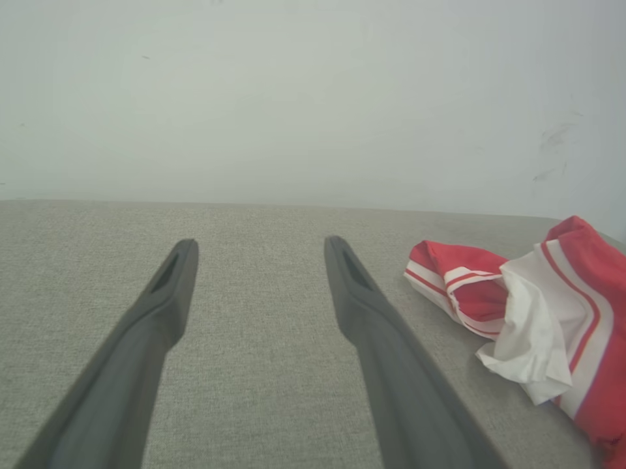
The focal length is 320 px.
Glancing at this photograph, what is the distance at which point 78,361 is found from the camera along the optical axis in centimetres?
19.7

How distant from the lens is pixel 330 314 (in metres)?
0.280

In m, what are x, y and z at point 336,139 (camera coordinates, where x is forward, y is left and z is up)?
(0.612, -0.042, 0.181)

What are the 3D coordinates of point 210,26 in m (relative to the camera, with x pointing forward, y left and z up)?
(0.460, 0.157, 0.321)

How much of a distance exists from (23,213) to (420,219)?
52.7 cm

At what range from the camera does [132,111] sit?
0.493 m

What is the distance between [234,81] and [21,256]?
1.302 feet

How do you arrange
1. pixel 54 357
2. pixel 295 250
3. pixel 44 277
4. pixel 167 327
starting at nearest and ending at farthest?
pixel 167 327 < pixel 54 357 < pixel 44 277 < pixel 295 250

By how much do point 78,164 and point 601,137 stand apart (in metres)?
1.113

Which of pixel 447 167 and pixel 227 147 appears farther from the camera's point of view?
pixel 447 167

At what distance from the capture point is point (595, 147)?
0.787m

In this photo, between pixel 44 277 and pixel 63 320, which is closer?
pixel 63 320

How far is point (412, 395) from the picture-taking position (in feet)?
0.206

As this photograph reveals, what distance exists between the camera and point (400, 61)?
1.857 feet

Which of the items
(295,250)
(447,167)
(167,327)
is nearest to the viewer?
(167,327)

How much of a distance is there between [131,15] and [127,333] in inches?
21.61

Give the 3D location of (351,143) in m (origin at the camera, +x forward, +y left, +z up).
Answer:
(0.625, -0.073, 0.176)

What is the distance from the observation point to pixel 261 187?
0.626m

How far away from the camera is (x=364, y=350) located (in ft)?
0.257

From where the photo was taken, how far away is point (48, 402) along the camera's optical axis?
17.3 cm

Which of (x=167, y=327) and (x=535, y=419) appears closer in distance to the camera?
(x=167, y=327)

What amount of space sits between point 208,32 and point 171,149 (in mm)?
201

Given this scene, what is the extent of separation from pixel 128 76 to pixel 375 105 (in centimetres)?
42.7
